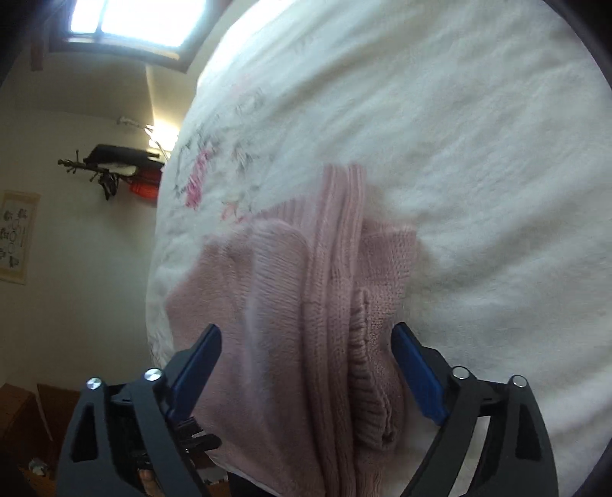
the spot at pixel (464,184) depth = 10.6 centimetres.
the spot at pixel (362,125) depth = 16.6 centimetres.
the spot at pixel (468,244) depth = 10.3 centimetres.
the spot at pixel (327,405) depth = 10.6 centimetres.
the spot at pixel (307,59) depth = 23.2 centimetres.
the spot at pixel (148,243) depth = 191.9 centimetres.
